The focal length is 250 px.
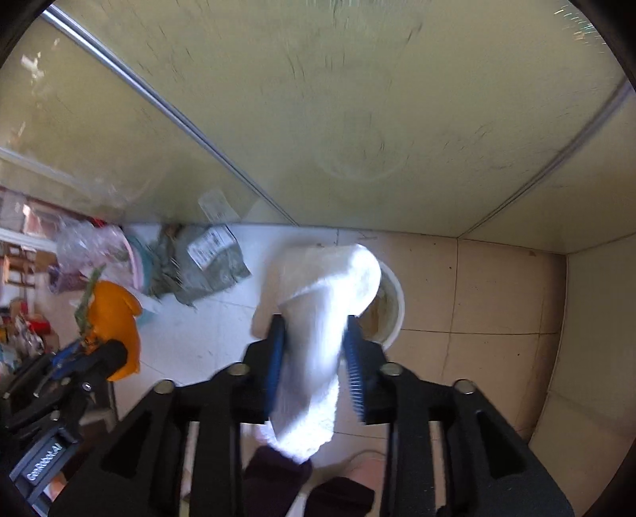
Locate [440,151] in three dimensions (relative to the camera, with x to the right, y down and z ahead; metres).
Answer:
(0.097, -0.084, 0.151)

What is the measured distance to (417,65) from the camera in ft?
0.254

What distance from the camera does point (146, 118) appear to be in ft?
0.428

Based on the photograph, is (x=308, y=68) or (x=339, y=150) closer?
(x=308, y=68)

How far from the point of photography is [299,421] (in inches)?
3.69

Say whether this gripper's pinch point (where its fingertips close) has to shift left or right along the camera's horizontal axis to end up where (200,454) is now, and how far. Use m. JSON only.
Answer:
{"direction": "left", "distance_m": 0.028}

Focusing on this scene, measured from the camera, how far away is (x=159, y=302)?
0.632 m

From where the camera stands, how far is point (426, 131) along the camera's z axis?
132 millimetres

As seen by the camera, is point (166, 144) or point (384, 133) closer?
point (384, 133)

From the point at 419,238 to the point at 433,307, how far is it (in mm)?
147

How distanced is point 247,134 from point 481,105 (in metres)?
0.164

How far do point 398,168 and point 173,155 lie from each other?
0.219 metres

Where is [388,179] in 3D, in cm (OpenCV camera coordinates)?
(7.7, -8.3, 22.3)

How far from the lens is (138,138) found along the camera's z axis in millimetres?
158

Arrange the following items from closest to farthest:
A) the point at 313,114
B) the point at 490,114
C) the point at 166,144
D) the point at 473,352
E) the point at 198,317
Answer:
the point at 490,114, the point at 313,114, the point at 166,144, the point at 473,352, the point at 198,317

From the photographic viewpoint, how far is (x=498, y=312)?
0.418 m

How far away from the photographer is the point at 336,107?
127mm

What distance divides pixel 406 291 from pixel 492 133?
0.400 meters

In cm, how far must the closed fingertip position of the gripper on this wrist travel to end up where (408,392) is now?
7.2

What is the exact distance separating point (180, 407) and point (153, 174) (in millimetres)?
295

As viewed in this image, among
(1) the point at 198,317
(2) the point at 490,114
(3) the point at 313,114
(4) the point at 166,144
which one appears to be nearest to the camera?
(2) the point at 490,114

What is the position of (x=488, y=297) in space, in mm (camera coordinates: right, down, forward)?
(387, 75, 428)

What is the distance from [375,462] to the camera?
44.4cm

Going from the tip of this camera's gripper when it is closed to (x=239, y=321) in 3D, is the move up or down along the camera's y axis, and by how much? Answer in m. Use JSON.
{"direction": "down", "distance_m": 0.107}

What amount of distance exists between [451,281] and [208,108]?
19.99 inches

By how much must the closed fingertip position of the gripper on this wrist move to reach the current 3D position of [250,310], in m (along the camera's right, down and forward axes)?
(-0.148, 0.079, 0.444)
